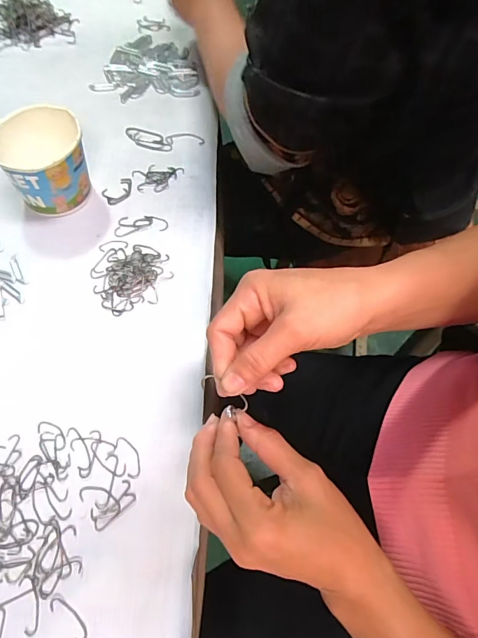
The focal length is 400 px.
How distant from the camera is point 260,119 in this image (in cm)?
38.1

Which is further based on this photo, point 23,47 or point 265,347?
point 23,47

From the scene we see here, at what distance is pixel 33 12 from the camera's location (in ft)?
1.939

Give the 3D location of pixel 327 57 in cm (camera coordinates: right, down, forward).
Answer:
(6.4, -19.5, 33.2)

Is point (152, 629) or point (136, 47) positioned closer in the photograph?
point (152, 629)

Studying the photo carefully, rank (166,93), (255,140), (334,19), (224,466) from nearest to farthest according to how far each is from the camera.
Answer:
1. (224,466)
2. (334,19)
3. (255,140)
4. (166,93)

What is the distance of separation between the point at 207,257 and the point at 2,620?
367 millimetres

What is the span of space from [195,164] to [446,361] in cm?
34.5

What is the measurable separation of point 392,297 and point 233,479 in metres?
0.143

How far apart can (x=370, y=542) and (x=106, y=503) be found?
20.3cm

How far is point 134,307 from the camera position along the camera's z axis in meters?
0.398

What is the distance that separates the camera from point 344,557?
0.213m

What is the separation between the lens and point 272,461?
0.767ft

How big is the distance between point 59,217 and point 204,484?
355mm

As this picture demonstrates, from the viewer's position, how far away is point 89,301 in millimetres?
397

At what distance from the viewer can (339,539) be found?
21.5 centimetres

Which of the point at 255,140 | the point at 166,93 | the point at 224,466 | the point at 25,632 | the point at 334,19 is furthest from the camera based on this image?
the point at 166,93

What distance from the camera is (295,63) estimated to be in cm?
34.2

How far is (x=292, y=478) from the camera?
0.744 ft

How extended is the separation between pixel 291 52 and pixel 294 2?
0.097 ft

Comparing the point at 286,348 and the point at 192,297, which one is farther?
the point at 192,297

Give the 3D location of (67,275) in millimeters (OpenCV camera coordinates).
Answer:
(-184, -44, 410)

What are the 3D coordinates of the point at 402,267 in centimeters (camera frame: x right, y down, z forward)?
(10.0, -3.0, 26.5)
